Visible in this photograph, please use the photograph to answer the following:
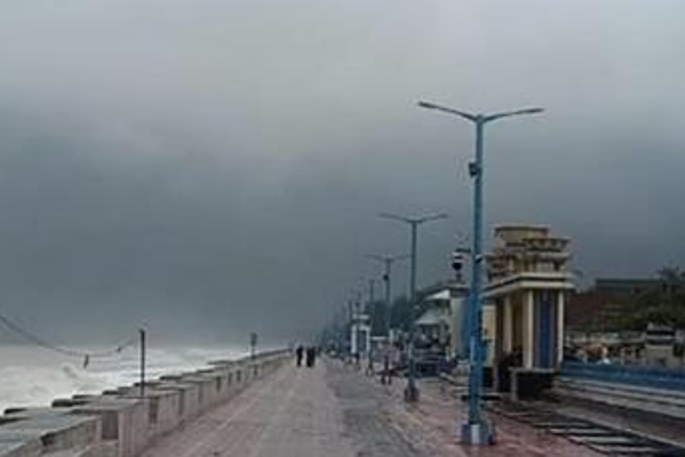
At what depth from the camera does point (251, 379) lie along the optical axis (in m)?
50.9

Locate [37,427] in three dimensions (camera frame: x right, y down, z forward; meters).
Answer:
(-2.91, 1.90, 13.19)

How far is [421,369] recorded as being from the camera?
72418 millimetres

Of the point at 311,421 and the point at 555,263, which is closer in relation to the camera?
the point at 311,421

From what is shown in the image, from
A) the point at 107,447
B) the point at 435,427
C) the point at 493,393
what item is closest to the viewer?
the point at 107,447

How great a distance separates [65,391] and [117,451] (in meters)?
31.2

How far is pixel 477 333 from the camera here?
24.5 metres

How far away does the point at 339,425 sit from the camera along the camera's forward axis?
2708cm

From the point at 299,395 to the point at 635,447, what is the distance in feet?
63.8

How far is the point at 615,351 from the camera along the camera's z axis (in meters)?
71.2

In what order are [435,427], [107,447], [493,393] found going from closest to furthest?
[107,447] → [435,427] → [493,393]

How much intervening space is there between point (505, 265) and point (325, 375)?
2198cm

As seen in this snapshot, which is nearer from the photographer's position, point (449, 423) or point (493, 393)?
point (449, 423)

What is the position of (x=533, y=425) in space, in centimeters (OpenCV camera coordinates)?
(388, 401, 2810)

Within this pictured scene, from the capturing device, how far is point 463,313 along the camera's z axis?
2367 inches

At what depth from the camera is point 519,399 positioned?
131ft

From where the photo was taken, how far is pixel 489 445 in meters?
22.3

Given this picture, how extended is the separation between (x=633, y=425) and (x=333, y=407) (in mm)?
8753

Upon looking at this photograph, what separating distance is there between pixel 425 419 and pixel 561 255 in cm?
1440

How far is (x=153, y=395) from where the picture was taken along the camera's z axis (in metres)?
21.4

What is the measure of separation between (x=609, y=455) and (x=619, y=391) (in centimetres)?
1462

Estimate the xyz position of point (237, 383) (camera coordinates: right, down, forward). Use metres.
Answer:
(-3.29, 4.86, 43.28)
